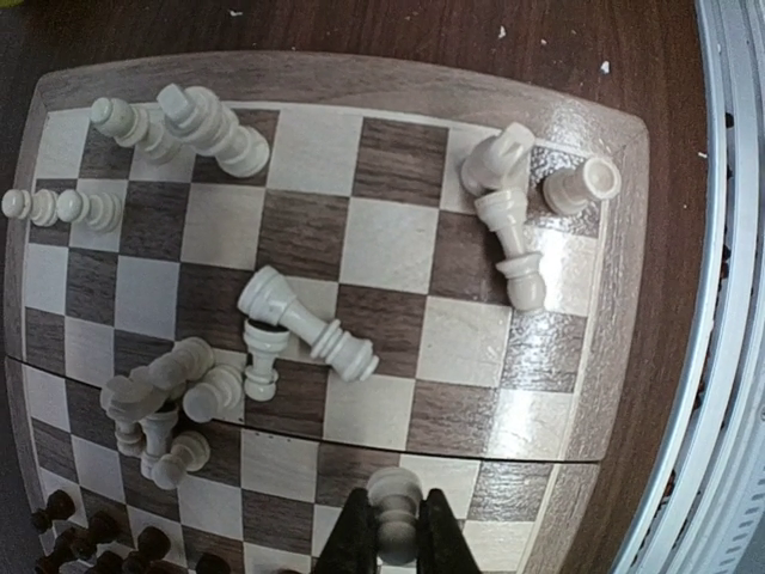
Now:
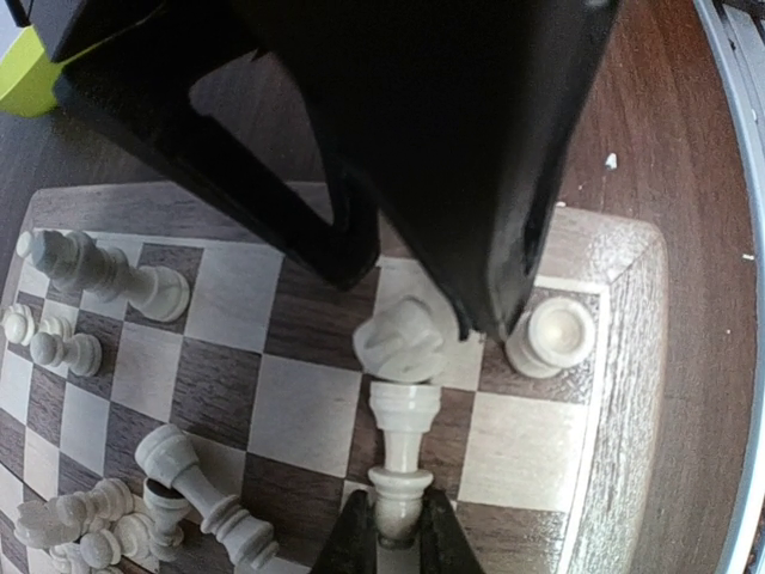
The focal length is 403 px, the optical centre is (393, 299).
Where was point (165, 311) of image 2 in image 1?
[249, 167]
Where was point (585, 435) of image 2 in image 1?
[596, 261]
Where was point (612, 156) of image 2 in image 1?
[606, 63]
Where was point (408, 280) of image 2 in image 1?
[473, 137]
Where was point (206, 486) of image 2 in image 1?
[309, 316]
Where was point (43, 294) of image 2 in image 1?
[74, 175]
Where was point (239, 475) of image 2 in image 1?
[332, 304]
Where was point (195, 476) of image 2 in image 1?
[299, 308]
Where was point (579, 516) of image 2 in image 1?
[593, 321]
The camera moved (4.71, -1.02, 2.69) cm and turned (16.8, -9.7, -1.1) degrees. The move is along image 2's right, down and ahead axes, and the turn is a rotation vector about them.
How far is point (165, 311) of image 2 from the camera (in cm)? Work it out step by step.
Same point in image 1: (249, 167)
Lens distortion: too large to triangulate
Estimated depth ≈ 11.3 cm
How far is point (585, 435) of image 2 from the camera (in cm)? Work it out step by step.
Same point in image 1: (596, 261)
Lens distortion: too large to triangulate
Estimated depth ≈ 9.3 cm
